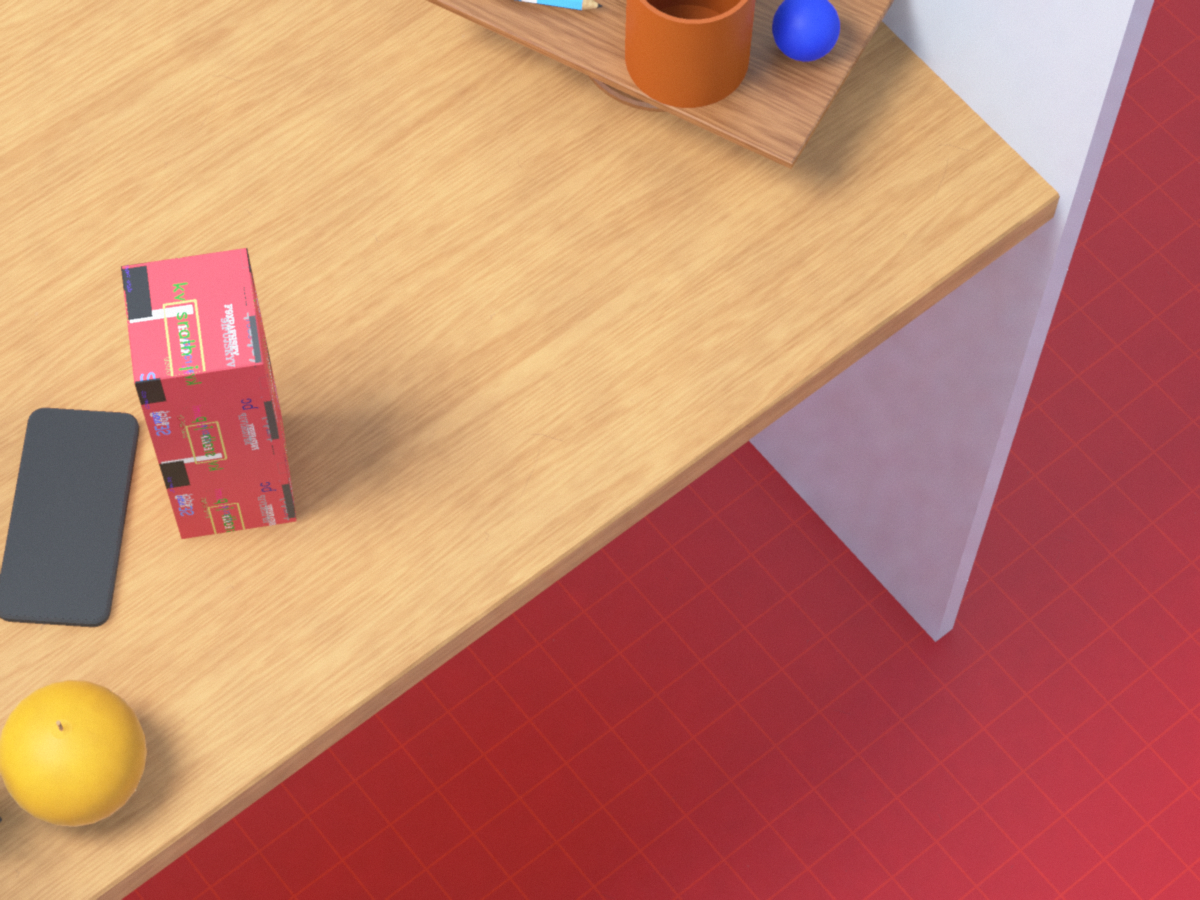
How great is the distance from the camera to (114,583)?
1.645 m

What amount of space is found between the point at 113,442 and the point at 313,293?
0.528 ft

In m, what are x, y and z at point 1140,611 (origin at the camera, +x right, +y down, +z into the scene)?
(0.482, 0.144, 2.448)

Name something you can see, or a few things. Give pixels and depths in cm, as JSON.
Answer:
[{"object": "ball", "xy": [805, 28], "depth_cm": 171.1}]

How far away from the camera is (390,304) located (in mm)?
1737

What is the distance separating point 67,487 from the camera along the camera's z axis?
1.668 meters

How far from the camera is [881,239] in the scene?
1.762 metres

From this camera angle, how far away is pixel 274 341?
1.724 meters

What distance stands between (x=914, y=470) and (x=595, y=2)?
2.069ft

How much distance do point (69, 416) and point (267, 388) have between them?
229mm

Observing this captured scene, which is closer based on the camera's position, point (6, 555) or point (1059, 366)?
point (6, 555)

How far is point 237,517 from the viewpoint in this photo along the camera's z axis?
1.648m

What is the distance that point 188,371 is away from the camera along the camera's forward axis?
1.484 metres

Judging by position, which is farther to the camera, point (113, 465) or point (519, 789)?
point (519, 789)

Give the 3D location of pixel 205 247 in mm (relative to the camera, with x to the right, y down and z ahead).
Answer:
(-252, -129, 1754)

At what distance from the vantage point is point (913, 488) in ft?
7.441

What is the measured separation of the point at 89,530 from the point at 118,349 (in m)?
0.129
